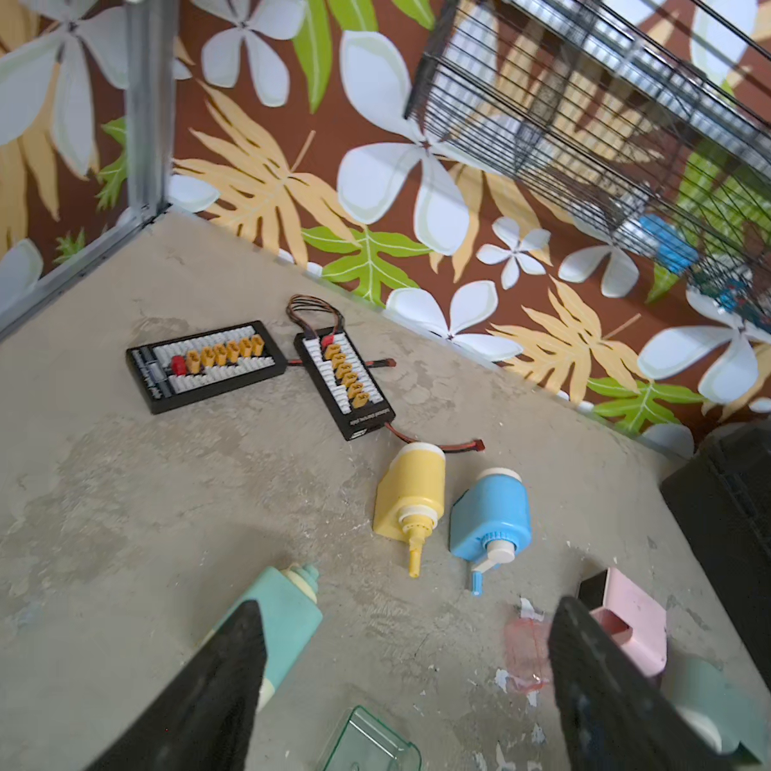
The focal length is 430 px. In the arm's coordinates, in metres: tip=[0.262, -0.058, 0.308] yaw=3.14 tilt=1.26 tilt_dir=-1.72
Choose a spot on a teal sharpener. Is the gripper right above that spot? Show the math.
Teal sharpener: pixel (286, 618)
Going straight down, the gripper lands at: (226, 753)
Error right in the picture ≈ 0.010 m
Error up in the picture ≈ 0.061 m
Picture right, in the arm's axes = (cos(yaw), sin(yaw)) = (cos(3.14), sin(3.14)) = (-1.000, 0.002)
Picture up, in the arm's axes = (-sin(yaw), cos(yaw)) = (-0.002, -1.000)
Move = error right · picture right + error up · picture up = 0.010 · (-1.000, 0.002) + 0.061 · (-0.002, -1.000) = (-0.010, -0.061) m
Goal = tip + move = (0.262, -0.058) + (-0.010, -0.061) = (0.252, -0.119) m
Distance to move = √((-0.010)² + (-0.061)²) = 0.062 m
Lined up (within 0.02 m)? 0.062 ≥ 0.02, so no
